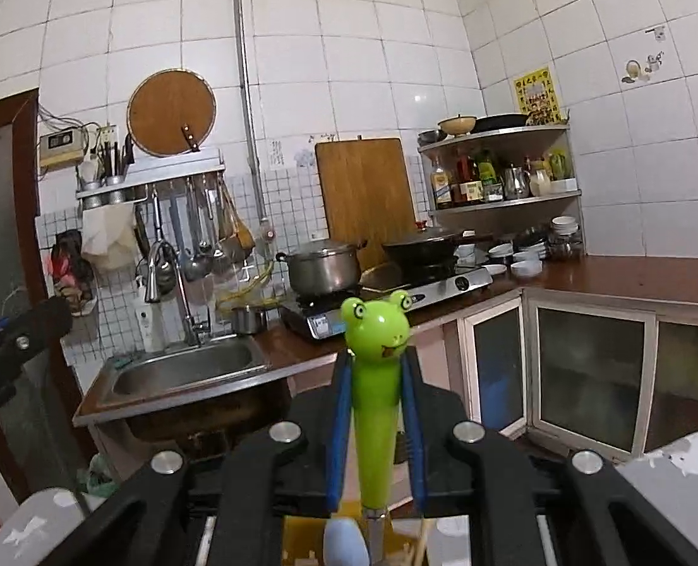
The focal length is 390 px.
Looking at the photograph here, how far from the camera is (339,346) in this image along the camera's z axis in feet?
3.653

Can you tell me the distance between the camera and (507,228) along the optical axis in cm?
197.9

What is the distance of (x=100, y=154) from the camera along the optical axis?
121.0 centimetres

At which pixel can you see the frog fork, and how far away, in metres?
(378,392), 0.110 metres

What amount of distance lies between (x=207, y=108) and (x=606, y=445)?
2039mm

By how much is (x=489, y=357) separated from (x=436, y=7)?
196.9 cm

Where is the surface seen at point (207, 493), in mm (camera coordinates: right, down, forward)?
(-29, 43, 68)

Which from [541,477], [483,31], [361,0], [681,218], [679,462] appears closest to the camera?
[541,477]

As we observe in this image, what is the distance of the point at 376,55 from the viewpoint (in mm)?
1710

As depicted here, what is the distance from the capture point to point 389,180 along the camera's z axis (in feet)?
5.771

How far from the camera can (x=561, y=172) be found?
1.599 metres

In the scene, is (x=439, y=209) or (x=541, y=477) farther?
(x=439, y=209)

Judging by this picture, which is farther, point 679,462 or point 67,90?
point 67,90

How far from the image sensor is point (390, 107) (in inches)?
69.46

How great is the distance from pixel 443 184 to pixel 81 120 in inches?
66.28

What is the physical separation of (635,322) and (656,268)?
39.9 centimetres

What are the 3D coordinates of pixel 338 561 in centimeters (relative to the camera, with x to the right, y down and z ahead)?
(-1.1, 20.7, 23.4)

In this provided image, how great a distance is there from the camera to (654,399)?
93.9 centimetres
